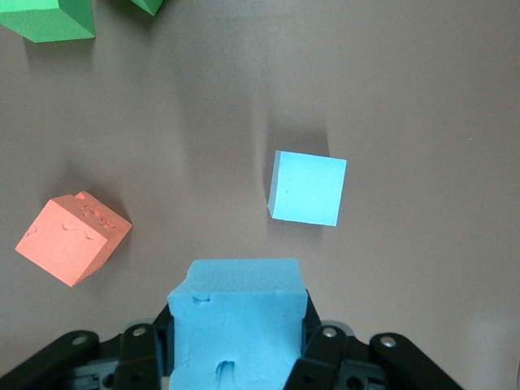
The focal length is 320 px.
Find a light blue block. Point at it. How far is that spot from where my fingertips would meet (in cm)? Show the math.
Where the fingertips would meet: pixel (242, 317), depth ≈ 16.4 cm
Light blue block: pixel (236, 321), depth ≈ 12.9 cm
Forward = object depth − fingertip depth = 12.9 − 16.4 = -3.5 cm
Right of the fingertips ≈ 0.0 cm
Down from the fingertips ≈ -1.2 cm
Distance = √(forward² + right² + down²) = √((-3.5)² + 0.0² + (-1.2)²) = 3.7 cm
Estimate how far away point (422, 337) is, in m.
0.38
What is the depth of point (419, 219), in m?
0.35
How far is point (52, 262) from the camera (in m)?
0.28
